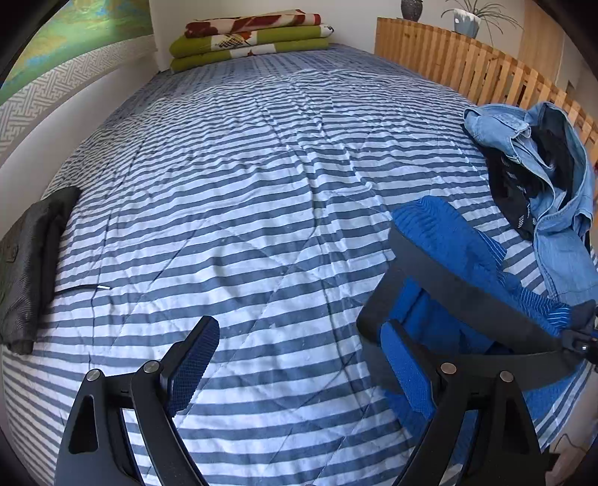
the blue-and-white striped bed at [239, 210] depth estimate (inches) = 9
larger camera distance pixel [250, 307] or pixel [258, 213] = pixel [258, 213]
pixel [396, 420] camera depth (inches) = 5
